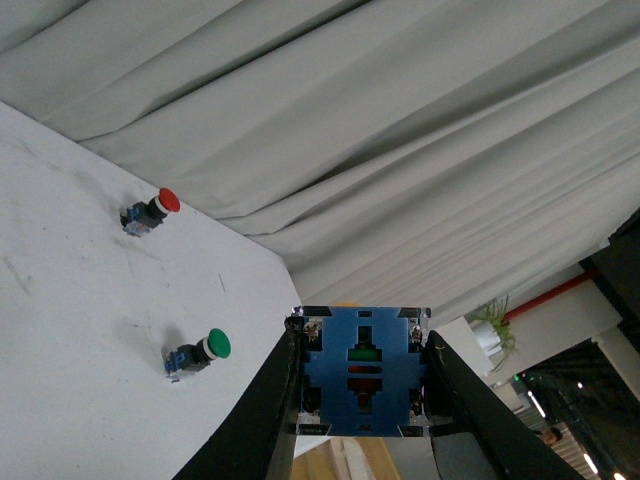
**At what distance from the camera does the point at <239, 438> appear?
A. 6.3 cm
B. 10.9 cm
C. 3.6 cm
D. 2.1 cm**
A. 6.3 cm

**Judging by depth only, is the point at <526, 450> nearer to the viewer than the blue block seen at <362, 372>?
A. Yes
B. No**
A. Yes

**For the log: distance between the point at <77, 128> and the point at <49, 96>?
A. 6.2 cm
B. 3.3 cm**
A. 6.2 cm

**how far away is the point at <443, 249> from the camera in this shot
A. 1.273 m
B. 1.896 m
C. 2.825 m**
A. 1.273 m

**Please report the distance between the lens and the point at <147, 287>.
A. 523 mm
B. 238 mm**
A. 523 mm

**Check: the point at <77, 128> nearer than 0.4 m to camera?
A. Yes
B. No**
B. No

